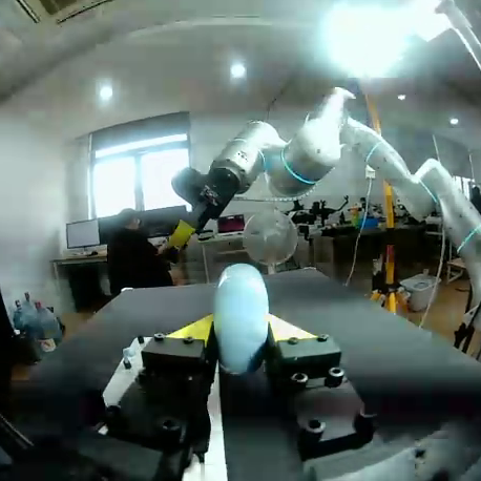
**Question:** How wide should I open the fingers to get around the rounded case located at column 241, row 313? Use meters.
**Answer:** 0.025 m

